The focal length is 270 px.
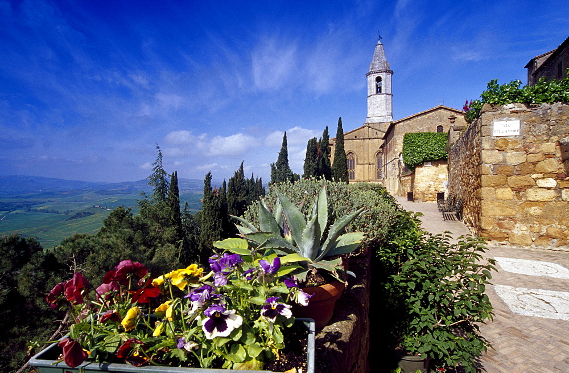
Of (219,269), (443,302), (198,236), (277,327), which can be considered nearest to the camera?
(277,327)

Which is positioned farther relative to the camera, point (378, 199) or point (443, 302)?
point (378, 199)

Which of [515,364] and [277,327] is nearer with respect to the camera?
[277,327]

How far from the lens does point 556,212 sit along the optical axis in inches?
257

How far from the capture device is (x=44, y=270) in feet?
11.6

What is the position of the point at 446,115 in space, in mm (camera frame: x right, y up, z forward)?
(14874, 6512, 25172)

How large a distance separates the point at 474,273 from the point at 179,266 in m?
4.76

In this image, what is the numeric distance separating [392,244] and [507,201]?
5553mm

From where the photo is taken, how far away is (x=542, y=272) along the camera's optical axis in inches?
211

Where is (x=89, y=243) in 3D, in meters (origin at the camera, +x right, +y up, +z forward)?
(-2.82, -0.82, 3.97)

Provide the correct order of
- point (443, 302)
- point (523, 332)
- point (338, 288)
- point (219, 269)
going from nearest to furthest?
point (219, 269), point (338, 288), point (443, 302), point (523, 332)

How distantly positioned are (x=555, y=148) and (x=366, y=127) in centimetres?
3572

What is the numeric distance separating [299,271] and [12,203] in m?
42.2

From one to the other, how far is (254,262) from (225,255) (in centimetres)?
21

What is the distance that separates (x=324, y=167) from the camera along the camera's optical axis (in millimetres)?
24516

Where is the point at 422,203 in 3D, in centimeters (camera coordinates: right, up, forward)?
(795, -95, 1584)

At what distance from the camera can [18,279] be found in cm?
334

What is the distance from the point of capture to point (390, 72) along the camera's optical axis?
40250 millimetres

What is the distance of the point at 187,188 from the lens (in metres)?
46.3

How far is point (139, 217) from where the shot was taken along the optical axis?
547 cm

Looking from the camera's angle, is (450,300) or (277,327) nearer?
(277,327)

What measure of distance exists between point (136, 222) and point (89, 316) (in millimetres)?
4782

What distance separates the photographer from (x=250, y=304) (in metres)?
1.07
